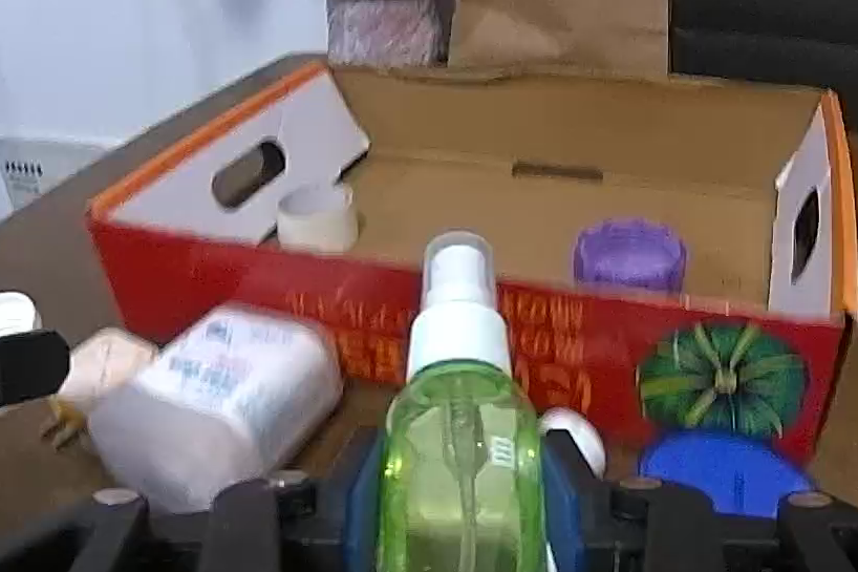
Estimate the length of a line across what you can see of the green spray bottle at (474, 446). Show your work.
Actual size ≈ 2.6 cm
Edge pixels: (387, 446), (539, 446)
Size in the image = 539 - 387 = 152 px
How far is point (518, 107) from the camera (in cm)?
48.6
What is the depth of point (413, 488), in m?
0.122
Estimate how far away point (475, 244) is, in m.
0.184
